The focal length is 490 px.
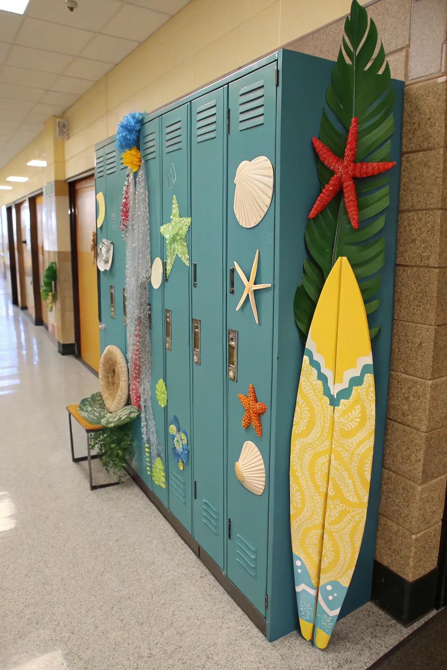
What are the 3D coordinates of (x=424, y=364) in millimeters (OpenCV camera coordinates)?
(817, 122, 2002)

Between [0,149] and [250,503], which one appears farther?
[0,149]

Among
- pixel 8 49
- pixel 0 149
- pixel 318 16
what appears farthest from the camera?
pixel 0 149

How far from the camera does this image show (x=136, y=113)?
9.49ft

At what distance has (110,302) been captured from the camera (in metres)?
3.60

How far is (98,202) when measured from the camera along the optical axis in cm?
368

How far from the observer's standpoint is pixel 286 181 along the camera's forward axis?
1.79m

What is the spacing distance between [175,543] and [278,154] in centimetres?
214

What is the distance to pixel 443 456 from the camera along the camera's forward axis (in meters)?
2.13

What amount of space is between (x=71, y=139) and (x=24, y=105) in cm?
65

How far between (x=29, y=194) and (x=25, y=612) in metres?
7.78

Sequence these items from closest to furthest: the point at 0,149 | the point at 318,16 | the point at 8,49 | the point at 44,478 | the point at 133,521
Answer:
1. the point at 318,16
2. the point at 133,521
3. the point at 44,478
4. the point at 8,49
5. the point at 0,149

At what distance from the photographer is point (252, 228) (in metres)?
1.95

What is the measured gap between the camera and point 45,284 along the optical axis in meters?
7.06

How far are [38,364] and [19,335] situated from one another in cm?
221

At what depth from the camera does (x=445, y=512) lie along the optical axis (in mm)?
2212

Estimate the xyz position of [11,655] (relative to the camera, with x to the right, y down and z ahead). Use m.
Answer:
(-0.88, 1.34, 2.04)

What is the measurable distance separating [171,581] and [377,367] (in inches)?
58.3

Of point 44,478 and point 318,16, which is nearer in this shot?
point 318,16

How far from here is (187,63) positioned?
11.1 feet

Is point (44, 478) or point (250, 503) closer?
point (250, 503)

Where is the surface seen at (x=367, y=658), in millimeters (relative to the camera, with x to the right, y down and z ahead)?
(591, 1327, 2013)

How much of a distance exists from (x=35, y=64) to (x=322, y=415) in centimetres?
442
